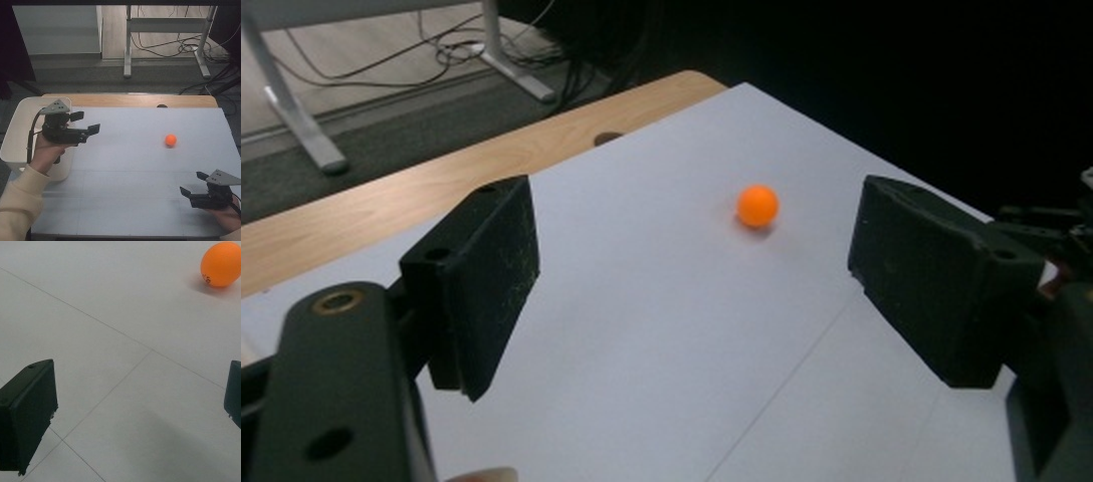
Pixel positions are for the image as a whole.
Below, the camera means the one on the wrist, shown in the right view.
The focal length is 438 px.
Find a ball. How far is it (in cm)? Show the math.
Pixel: (758, 205)
Endpoints: (757, 185), (757, 230)
Size in the image = 230 − 185 = 45 px
True size ≈ 4.2 cm
Depth = focal length × true size ÷ size in the image = 438 × 4.2 ÷ 45 = 40.9 cm
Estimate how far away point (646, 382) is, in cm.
30.3
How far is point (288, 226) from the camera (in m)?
0.374
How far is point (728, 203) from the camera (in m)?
0.454
